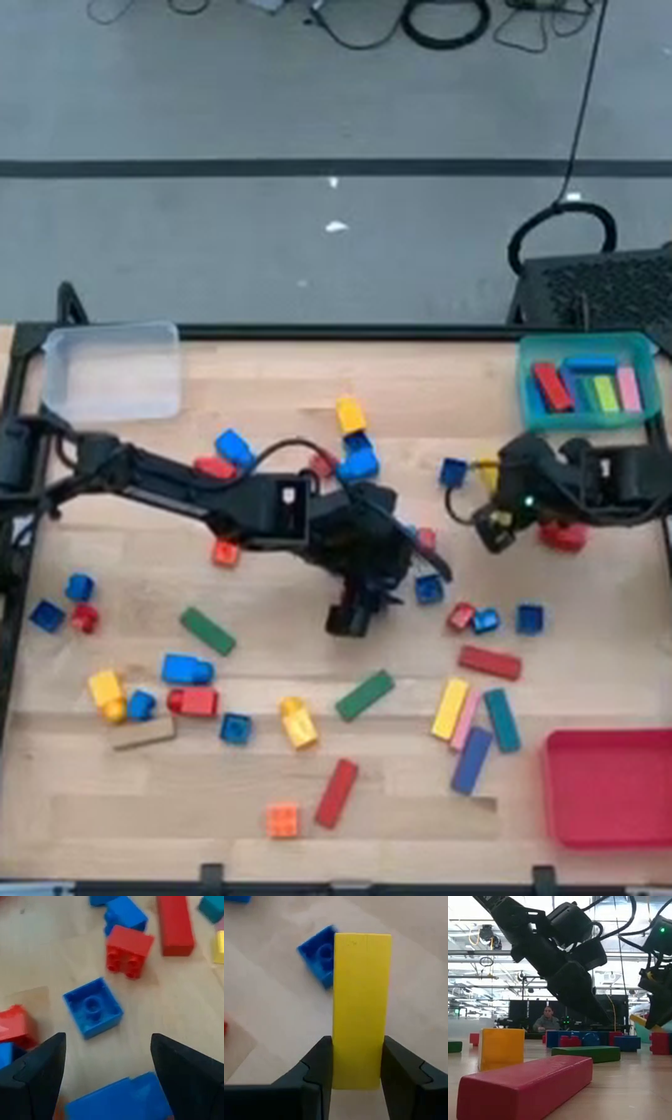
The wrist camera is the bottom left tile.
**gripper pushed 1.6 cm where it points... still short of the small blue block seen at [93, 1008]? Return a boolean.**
True

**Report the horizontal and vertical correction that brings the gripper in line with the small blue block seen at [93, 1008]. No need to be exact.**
Left: 1 cm, up: 1 cm.

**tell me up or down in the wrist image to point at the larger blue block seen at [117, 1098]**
Down.

